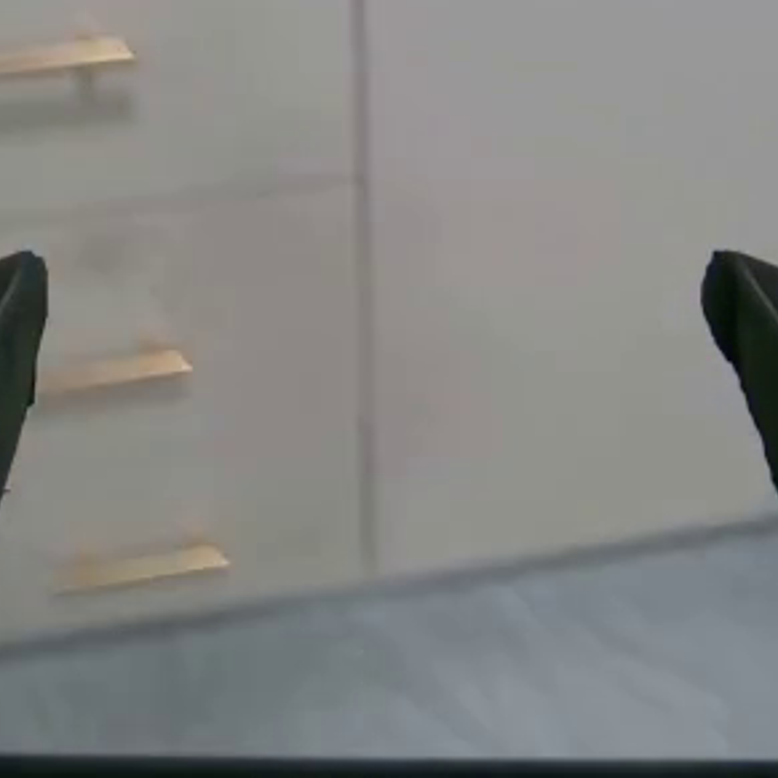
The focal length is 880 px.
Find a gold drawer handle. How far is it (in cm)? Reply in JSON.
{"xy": [121, 573], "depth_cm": 80.1}
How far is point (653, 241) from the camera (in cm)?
70.8
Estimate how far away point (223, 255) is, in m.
0.623
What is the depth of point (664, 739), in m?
0.865
